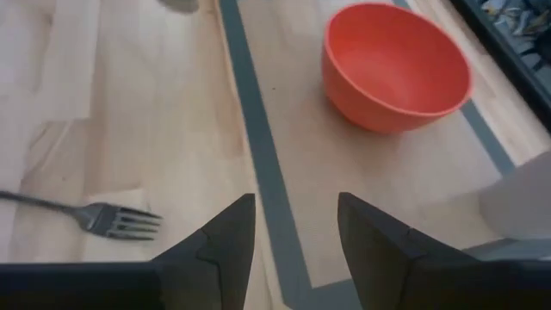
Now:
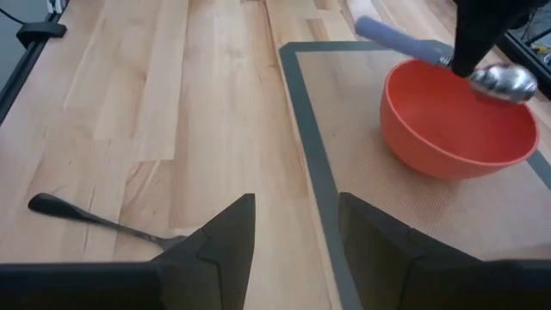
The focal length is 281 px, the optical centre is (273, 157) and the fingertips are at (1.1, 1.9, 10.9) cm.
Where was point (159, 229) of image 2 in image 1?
[70, 198]
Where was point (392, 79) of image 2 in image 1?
[331, 23]
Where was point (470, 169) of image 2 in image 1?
[411, 121]
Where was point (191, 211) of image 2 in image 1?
[110, 175]
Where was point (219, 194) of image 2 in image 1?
[144, 154]
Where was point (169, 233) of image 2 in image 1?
[82, 201]
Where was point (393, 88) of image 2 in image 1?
[334, 34]
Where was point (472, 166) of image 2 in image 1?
[412, 118]
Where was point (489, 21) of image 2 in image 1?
out of view
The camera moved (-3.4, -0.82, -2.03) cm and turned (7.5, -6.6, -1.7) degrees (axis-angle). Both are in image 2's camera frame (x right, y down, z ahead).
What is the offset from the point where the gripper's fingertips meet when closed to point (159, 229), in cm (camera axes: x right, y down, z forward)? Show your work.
Match in image 1: (70, 198)
Lens distortion: small
Corrected for the turn = (70, 198) rotated by (-7.5, 6.6, 1.7) degrees = (110, 227)
Shift in x = 110 − 159 = -49 px
Pixels from centre = 110 − 273 = -163 px
Depth = (focal length × move right − pixels from centre × move ahead) ÷ shift = (281 × (-3.4) − (-163) × (-2.03)) ÷ (-49) = (-955.4 − 330.89) ÷ (-49) = -1286.29 ÷ (-49) = 26.3 cm
Right of the camera = (x − centre x) × depth ÷ focal length = (159 − 273) × 26.3 ÷ 281 = -10.7 cm
Down from the camera = (y − centre y) × depth ÷ focal length = (229 − 157) × 26.3 ÷ 281 = 6.7 cm
Offset = (right, down, depth) − fingertips = (-10.7, 6.7, 26.3) − (1.1, 1.9, 10.9) = (-11.8, 4.8, 15.4) cm
Between the fingers? no
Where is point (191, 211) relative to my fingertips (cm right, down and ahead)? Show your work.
Match in image 1: (110, 175)
Lens distortion: small
Corrected for the turn = (110, 175) rotated by (-7.5, 6.6, 1.7) degrees = (148, 206)
Shift in x = 148 − 191 = -43 px
Pixels from centre = 148 − 273 = -125 px
Depth = (focal length × move right − pixels from centre × move ahead) ÷ shift = (281 × (-3.4) − (-125) × (-2.03)) ÷ (-43) = (-955.4 − 253.75) ÷ (-43) = -1209.15 ÷ (-43) = 28.1 cm
Right of the camera = (x − centre x) × depth ÷ focal length = (191 − 273) × 28.1 ÷ 281 = -8.2 cm
Down from the camera = (y − centre y) × depth ÷ focal length = (211 − 157) × 28.1 ÷ 281 = 5.4 cm
Offset = (right, down, depth) − fingertips = (-8.2, 5.4, 28.1) − (1.1, 1.9, 10.9) = (-9.3, 3.5, 17.2) cm
Between the fingers? no
